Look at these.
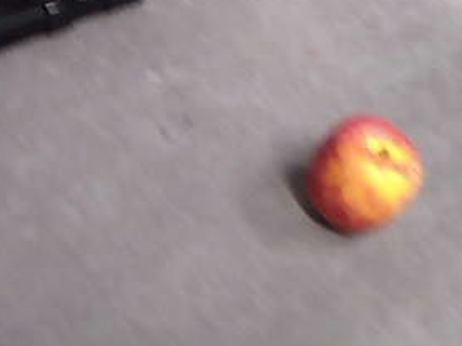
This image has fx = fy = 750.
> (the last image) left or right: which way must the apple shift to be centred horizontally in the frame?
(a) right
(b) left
b
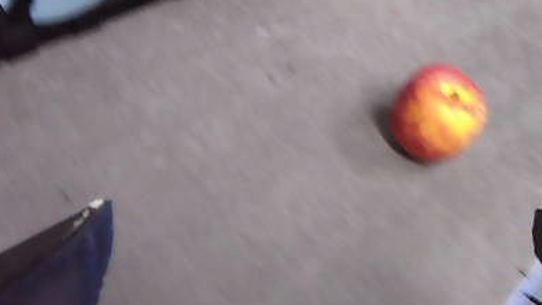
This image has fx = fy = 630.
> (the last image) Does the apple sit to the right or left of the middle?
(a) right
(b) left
a
